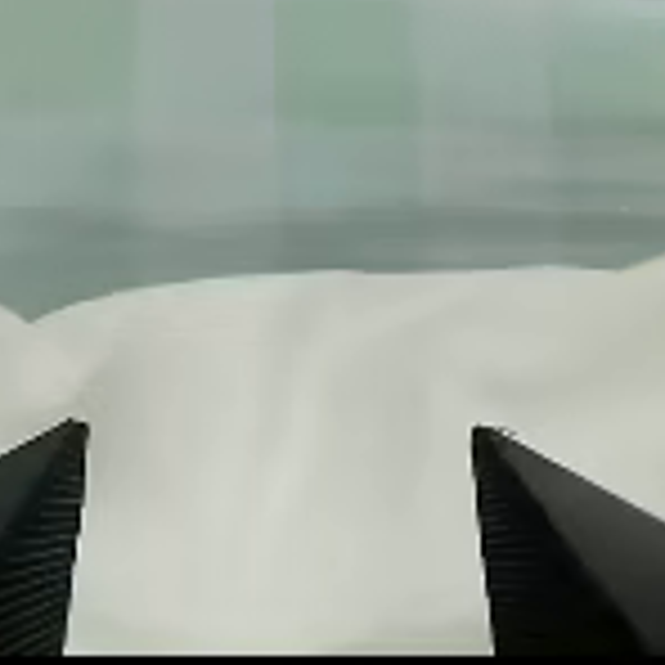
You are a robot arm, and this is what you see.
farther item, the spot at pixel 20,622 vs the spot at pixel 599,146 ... spot at pixel 599,146
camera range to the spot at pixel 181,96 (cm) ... 29.7
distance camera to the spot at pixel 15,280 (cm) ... 27.7
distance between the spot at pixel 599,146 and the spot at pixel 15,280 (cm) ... 16.8
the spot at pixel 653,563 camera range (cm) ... 8.7
